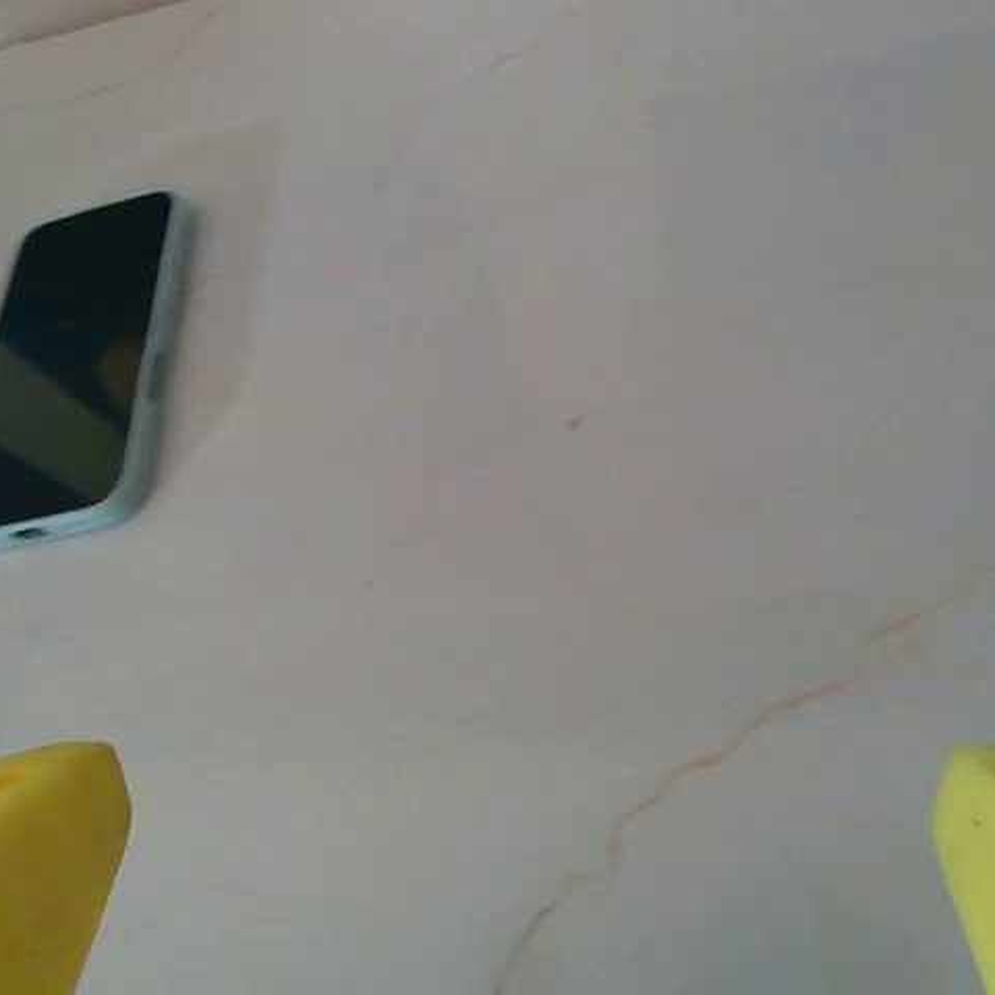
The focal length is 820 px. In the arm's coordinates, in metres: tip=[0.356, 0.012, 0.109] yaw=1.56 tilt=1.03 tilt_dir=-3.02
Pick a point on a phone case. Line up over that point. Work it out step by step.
Phone case: at (129, 496)
Going straight down, the gripper lands at: (621, 883)
Offset right in the image ≈ -0.148 m
Offset up in the image ≈ 0.111 m
Image right, in the arm's axes = (cos(yaw), sin(yaw)) = (cos(1.56), sin(1.56)) = (0.011, 1.000)
Image up, in the arm's axes = (-sin(yaw), cos(yaw)) = (-1.000, 0.011)
Move = offset right × image right + offset up × image up = -0.148 × (0.011, 1.000) + 0.111 × (-1.000, 0.011) = (-0.113, -0.147) m
New position = tip + move = (0.356, 0.012) + (-0.113, -0.147) = (0.243, -0.135) m
Length of the move = √((-0.113)² + (-0.147)²) = 0.185 m
Lined up already (within 0.02 m)? 0.185 ≥ 0.02, so no
